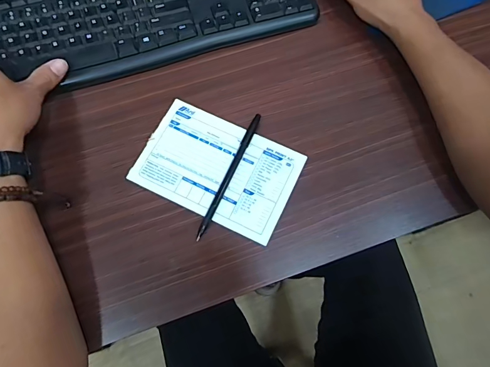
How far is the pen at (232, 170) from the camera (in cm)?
36.9
